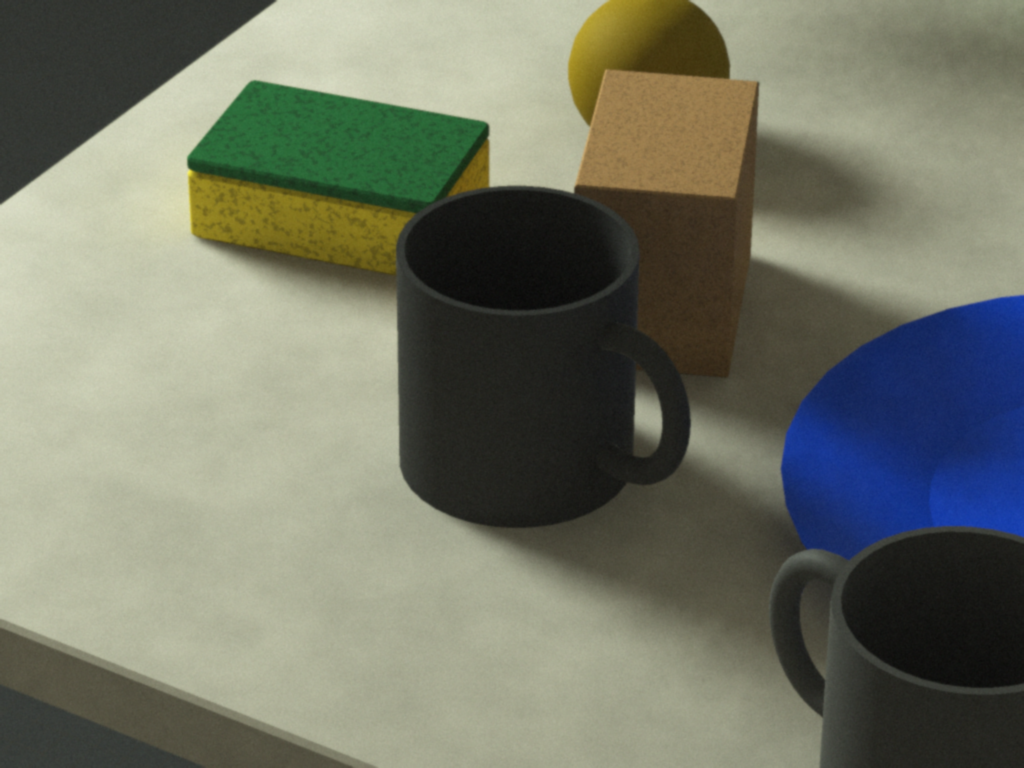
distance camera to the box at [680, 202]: 1.32 m
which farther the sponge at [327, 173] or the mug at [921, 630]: the sponge
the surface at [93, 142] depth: 1.50 m
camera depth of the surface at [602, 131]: 1.36 m
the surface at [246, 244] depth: 1.43 m
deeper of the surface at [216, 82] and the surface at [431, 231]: the surface at [216, 82]
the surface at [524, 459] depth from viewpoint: 1.27 m
